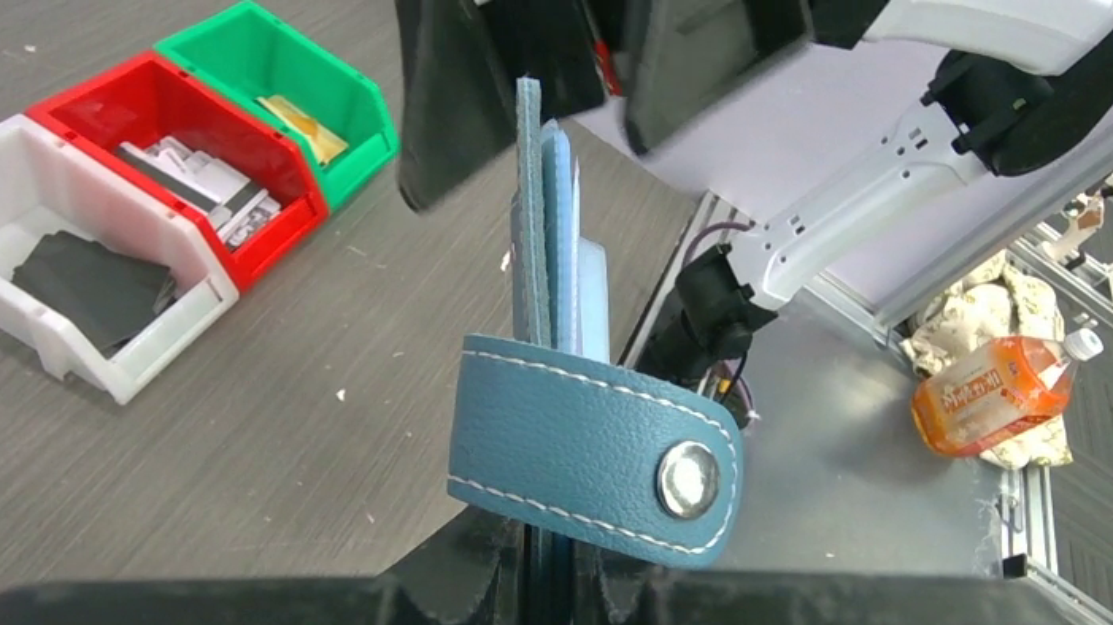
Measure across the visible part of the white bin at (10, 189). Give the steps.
Physical size ~ 12.9 cm
Edge pixels: (4, 329), (107, 169)
Apparent size = sqrt((107 - 4)**2 + (329 - 169)**2) = 190 px
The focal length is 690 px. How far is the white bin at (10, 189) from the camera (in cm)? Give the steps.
Depth = focal length * physical size / apparent size = 690 * 12.9 / 190 = 46.8 cm
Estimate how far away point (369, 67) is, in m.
0.765
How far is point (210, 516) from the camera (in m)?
0.469
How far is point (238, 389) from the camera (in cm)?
52.3
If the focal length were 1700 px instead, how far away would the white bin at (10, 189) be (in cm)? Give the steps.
Depth = focal length * physical size / apparent size = 1700 * 12.9 / 190 = 115.4 cm
